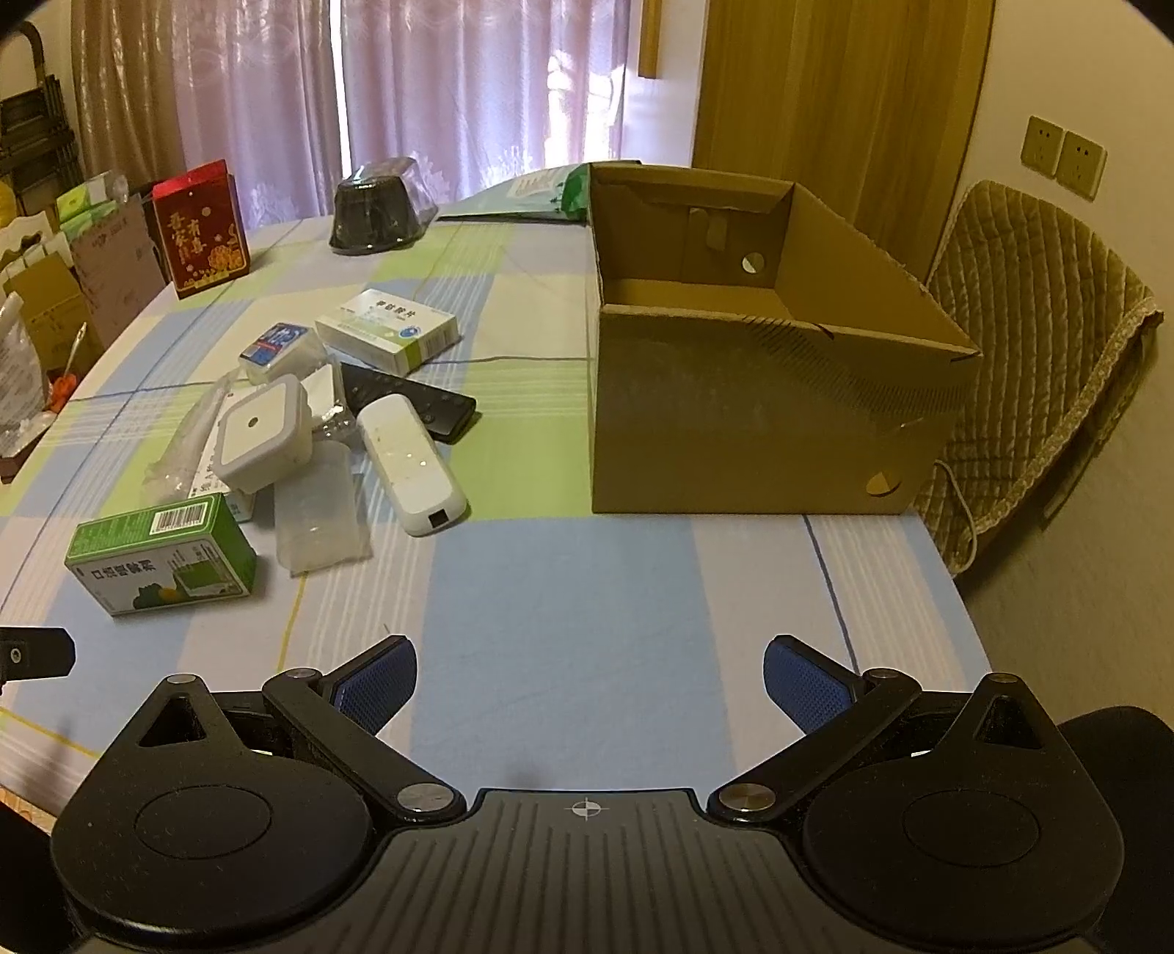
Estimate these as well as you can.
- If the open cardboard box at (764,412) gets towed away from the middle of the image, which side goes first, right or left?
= right
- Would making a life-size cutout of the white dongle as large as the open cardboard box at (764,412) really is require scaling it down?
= no
